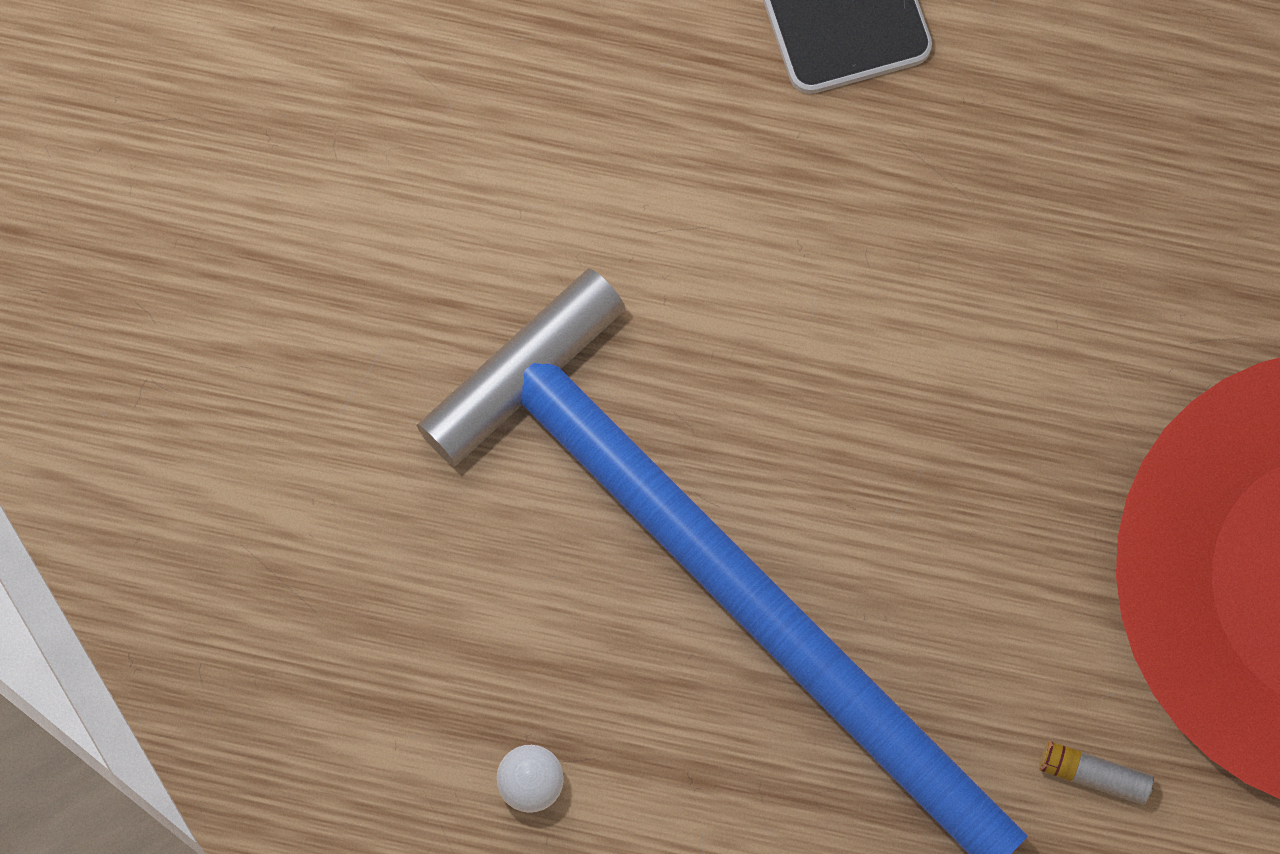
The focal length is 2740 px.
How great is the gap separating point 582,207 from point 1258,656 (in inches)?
15.04

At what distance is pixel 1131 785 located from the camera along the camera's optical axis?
4.067 ft

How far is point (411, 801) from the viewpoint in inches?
49.05

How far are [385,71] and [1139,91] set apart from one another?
0.369 metres

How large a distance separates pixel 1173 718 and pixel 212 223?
508 mm

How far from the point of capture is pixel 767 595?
1248 mm

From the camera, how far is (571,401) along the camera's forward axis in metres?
1.270

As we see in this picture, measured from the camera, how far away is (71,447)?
1.286 meters

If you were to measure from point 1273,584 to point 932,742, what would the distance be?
0.181 meters

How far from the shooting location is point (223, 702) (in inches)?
49.45

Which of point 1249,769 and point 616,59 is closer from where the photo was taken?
point 1249,769

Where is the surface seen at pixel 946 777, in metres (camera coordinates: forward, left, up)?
(1.228, -0.137, -0.157)

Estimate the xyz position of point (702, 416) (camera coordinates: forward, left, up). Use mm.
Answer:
(1296, -30, 5)

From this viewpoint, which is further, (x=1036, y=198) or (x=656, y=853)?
(x=1036, y=198)

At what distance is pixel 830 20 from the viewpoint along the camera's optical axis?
1.341 m

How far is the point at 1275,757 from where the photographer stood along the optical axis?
4.086 ft

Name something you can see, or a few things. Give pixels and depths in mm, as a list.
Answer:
- ball (530,778): 1219 mm
